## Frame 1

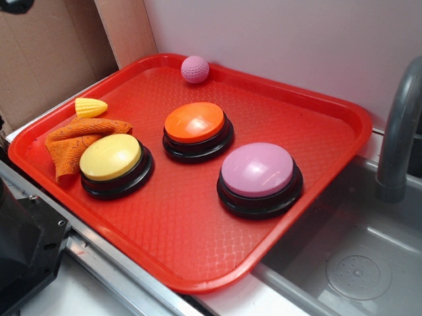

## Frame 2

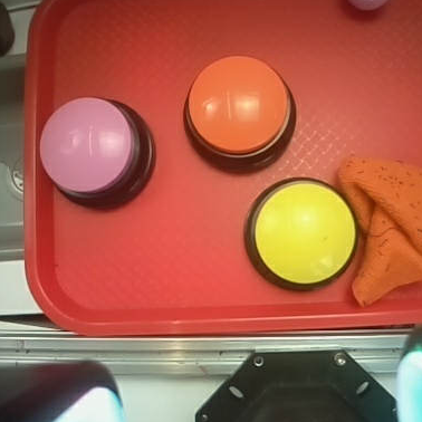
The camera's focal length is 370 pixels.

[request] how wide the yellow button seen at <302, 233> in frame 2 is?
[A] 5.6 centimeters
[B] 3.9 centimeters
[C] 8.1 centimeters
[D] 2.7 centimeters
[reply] [C] 8.1 centimeters
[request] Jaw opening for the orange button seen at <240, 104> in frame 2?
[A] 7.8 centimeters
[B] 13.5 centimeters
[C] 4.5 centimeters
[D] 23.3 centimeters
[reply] [A] 7.8 centimeters
